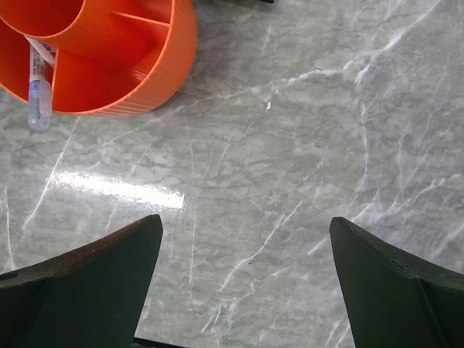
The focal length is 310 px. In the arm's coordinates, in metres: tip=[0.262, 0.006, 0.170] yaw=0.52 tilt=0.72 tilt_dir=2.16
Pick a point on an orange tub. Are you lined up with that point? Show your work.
Orange tub: at (127, 50)
Spot straight below the gripper: (261, 178)
Offset right in the image ≈ -0.104 m
Offset up in the image ≈ 0.109 m
Image right, in the arm's axes = (cos(yaw), sin(yaw)) = (cos(0.52), sin(0.52)) = (0.868, 0.497)
Image up, in the arm's axes = (-sin(yaw), cos(yaw)) = (-0.497, 0.868)
Move = offset right * image right + offset up * image up = -0.104 * (0.868, 0.497) + 0.109 * (-0.497, 0.868) = (-0.144, 0.043) m
New position = tip + move = (0.262, 0.006) + (-0.144, 0.043) = (0.118, 0.049) m
Length of the move = sqrt((-0.144)^2 + 0.043^2) = 0.150 m
Lined up (within 0.02 m)? 0.150 >= 0.02, so no
